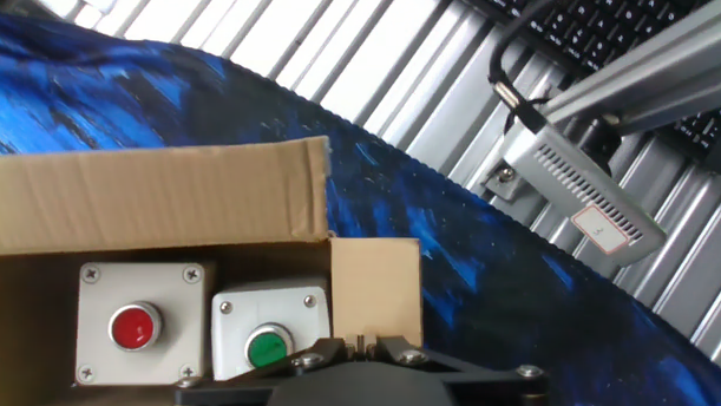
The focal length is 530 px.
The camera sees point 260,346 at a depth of 0.329 meters.
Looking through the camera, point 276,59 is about 0.436 meters away.
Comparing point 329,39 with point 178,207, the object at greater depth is point 329,39.
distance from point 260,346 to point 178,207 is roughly 0.108 meters
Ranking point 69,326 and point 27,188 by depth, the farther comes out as point 69,326.
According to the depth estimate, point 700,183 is 0.436 meters from the camera.
